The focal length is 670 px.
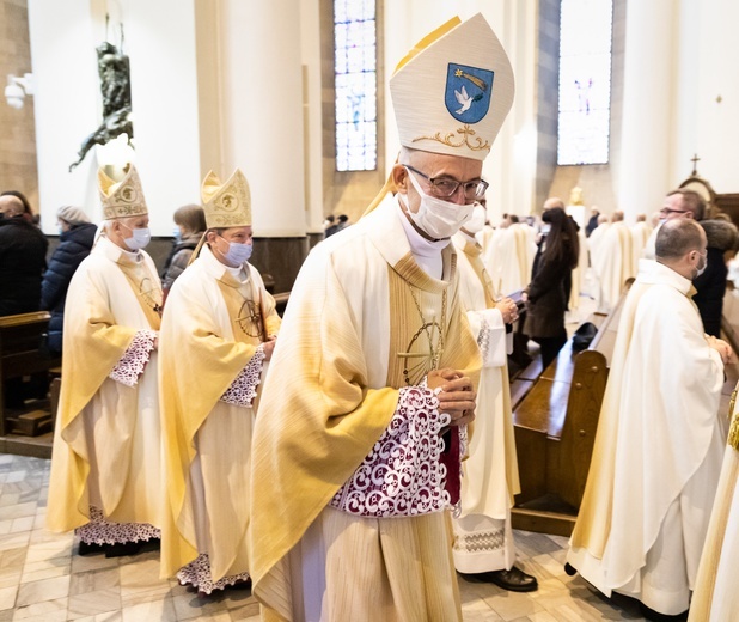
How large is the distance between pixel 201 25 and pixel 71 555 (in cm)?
536

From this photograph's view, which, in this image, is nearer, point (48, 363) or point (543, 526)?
point (543, 526)

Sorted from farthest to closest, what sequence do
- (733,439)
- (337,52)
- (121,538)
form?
(337,52) > (121,538) > (733,439)

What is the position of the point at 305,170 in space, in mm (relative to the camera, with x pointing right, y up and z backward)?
(-861, 1892, -9070)

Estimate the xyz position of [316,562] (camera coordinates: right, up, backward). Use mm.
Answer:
(-143, -678, -1815)

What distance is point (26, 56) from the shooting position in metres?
12.5

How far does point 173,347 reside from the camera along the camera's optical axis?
3232mm

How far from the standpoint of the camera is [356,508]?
1.71 meters

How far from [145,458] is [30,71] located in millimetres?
11617

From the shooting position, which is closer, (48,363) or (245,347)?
(245,347)

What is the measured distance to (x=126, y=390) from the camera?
12.3ft

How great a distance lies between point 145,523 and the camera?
12.5 ft

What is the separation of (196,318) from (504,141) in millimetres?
12709

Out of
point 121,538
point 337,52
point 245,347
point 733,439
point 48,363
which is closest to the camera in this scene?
point 733,439

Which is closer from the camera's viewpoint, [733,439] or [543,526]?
[733,439]

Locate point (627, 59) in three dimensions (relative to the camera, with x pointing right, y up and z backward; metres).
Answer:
(5.41, 5.28, -14.13)

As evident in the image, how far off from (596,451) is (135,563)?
2552 millimetres

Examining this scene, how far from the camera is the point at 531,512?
4.14m

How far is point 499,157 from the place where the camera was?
1477 centimetres

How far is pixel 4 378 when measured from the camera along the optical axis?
5.65 meters

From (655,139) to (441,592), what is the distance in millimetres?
13803

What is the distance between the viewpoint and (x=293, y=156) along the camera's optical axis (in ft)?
23.7

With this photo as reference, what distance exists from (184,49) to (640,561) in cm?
635
